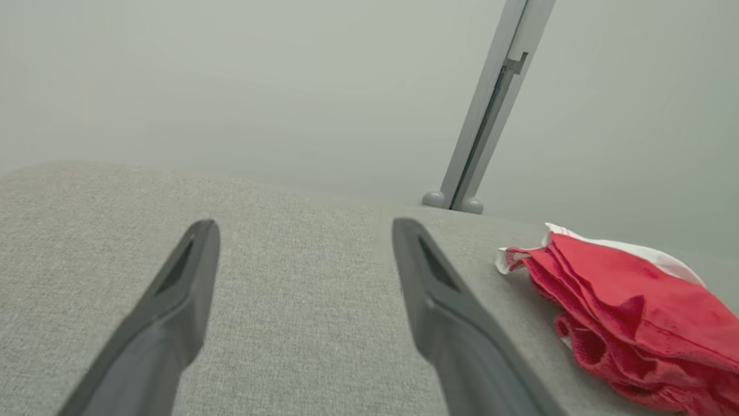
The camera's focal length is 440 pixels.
> I need the depth offset of the garment at (x=654, y=322) relative to the point at (x=29, y=370), please.
1. 1.0 cm 2. 0.5 cm 3. 4.6 cm 4. 2.2 cm
3
> Can you tell me whether the point at (x=616, y=179) or the point at (x=349, y=346) is closer to the camera?
1. the point at (x=616, y=179) 2. the point at (x=349, y=346)
2
> ok so the point at (x=525, y=105) and the point at (x=599, y=330), which one is further away from the camera in this shot
1. the point at (x=599, y=330) 2. the point at (x=525, y=105)
2
